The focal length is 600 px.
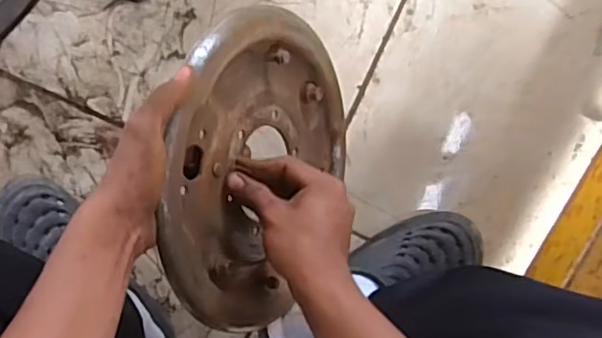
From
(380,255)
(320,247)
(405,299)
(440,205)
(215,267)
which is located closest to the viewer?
(320,247)

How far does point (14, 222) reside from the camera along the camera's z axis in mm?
609

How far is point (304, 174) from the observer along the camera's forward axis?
0.507m

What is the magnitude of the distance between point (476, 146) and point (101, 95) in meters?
0.444

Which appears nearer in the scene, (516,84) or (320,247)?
(320,247)

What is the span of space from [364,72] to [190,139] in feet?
1.006

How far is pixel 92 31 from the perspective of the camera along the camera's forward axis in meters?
0.665

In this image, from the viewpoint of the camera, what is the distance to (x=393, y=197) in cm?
72.1

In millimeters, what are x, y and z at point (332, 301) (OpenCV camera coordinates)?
(23, 99, 444)

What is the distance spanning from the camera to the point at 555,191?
0.756 meters

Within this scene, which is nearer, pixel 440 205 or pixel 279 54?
pixel 279 54

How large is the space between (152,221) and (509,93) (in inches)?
19.16

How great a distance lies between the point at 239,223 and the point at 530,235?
0.381 m

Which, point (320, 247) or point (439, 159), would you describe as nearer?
point (320, 247)

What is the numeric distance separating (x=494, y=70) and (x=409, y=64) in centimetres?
10.2

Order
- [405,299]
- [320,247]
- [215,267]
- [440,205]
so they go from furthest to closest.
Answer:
[440,205]
[405,299]
[215,267]
[320,247]

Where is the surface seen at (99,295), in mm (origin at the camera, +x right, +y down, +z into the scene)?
(-136, 85, 383)

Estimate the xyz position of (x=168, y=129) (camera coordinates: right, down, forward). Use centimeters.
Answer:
(-10.0, -3.0, 44.5)

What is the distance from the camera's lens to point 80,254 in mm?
381

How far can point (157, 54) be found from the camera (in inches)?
26.67

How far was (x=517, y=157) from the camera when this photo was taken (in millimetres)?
756

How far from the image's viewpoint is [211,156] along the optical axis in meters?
0.505

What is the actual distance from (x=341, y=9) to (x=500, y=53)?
0.193m
